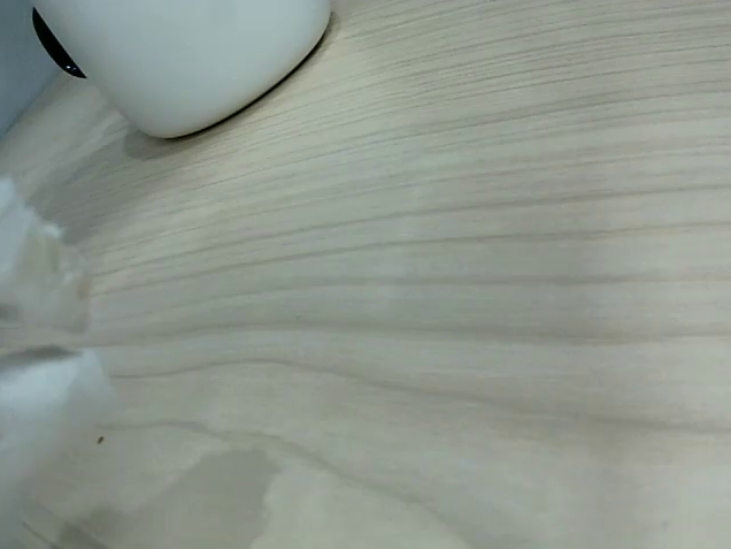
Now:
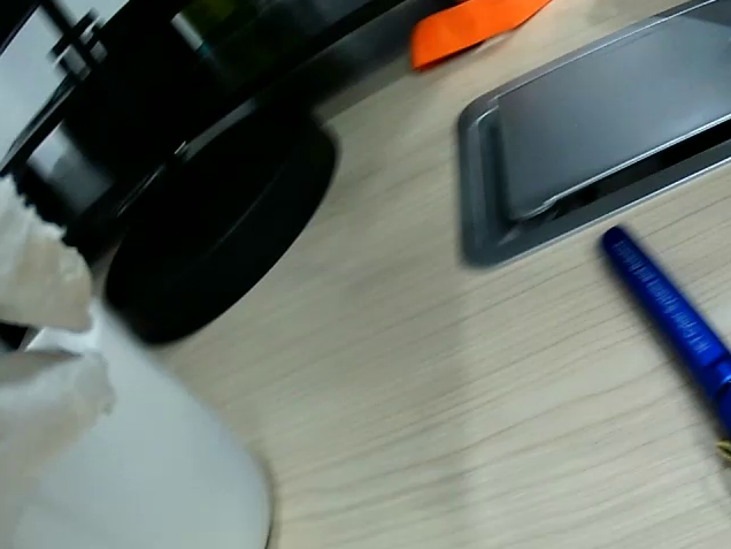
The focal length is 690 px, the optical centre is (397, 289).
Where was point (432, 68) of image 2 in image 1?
out of view
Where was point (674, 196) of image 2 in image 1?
out of view
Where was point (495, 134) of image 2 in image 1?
out of view
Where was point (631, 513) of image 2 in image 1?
[696, 19]
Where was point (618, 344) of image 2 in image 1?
out of view
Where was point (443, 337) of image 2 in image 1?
out of view
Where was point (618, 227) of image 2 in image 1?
out of view
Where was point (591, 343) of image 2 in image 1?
out of view
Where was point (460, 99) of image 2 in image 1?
out of view
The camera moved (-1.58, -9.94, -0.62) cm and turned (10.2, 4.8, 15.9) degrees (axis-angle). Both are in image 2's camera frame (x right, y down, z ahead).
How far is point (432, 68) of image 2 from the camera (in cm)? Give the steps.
In image 1: out of view, so can't triangulate
Depth by eye ≈ 36.5 cm
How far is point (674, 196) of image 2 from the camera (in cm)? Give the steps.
In image 1: out of view, so can't triangulate
Depth by eye ≈ 19.4 cm
